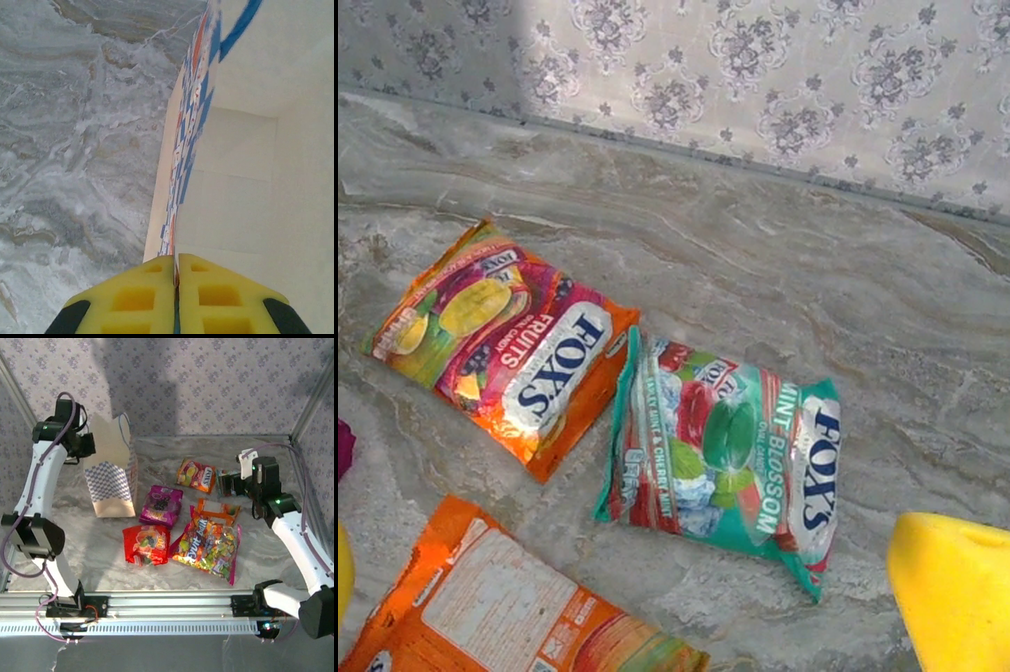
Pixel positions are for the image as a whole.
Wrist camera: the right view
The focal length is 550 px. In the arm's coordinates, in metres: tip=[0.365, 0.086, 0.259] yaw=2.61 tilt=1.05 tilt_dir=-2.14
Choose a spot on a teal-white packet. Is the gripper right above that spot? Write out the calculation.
Teal-white packet: pixel (727, 449)
Where the gripper would land: (596, 652)
Error right in the picture ≈ 0.074 m
Error up in the picture ≈ 0.101 m
Picture right, in the arm's axes = (cos(yaw), sin(yaw)) = (cos(2.61), sin(2.61)) = (-0.862, 0.507)
Picture up, in the arm's axes = (-sin(yaw), cos(yaw)) = (-0.507, -0.862)
Move = error right × picture right + error up × picture up = 0.074 × (-0.862, 0.507) + 0.101 × (-0.507, -0.862) = (-0.115, -0.050) m
New position = tip + move = (0.365, 0.086) + (-0.115, -0.050) = (0.250, 0.036) m
Length of the move = √((-0.115)² + (-0.050)²) = 0.125 m
Lined up (within 0.02 m)? 0.125 ≥ 0.02, so no
